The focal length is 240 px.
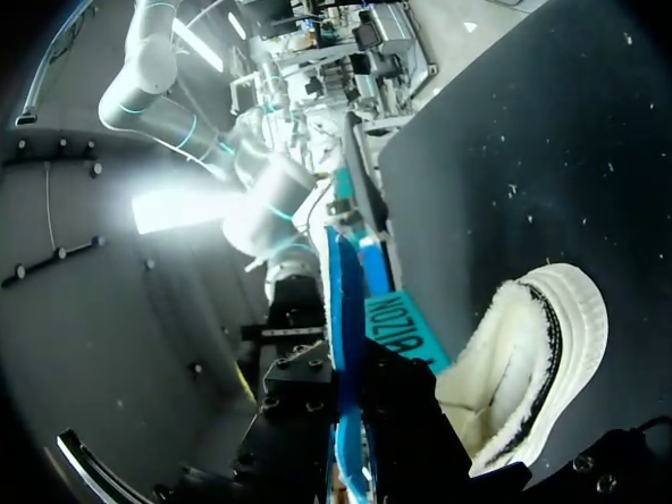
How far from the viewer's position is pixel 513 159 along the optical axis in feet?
0.40

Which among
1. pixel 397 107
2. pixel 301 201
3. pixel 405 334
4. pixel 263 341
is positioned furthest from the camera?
pixel 397 107

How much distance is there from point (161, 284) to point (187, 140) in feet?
8.45

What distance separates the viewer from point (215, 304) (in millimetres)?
3202

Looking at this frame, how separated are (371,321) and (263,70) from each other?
181.1cm

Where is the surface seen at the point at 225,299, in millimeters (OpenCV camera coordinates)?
(-1766, 742, 3488)

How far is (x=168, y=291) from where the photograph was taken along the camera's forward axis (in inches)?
92.31

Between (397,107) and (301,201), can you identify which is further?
(397,107)

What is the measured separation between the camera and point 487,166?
0.521 ft

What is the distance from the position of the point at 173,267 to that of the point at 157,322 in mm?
727

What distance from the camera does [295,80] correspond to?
9.715 feet

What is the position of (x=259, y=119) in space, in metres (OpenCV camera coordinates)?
(-0.454, -0.766, 1.195)

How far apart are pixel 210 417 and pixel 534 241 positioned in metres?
3.82

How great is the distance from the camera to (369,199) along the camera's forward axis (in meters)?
1.28

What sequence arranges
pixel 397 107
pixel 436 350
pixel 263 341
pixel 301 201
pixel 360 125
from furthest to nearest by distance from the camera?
pixel 397 107 → pixel 360 125 → pixel 436 350 → pixel 301 201 → pixel 263 341

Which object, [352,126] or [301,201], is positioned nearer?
[301,201]

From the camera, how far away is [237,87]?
1.58 meters

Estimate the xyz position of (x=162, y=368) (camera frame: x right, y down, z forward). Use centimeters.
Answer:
(-200.0, 131.2, 197.1)

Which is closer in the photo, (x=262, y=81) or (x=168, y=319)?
(x=262, y=81)

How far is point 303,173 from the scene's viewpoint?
0.36 metres

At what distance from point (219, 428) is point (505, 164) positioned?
3979mm

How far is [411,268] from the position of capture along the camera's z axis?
564mm

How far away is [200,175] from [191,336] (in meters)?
2.28
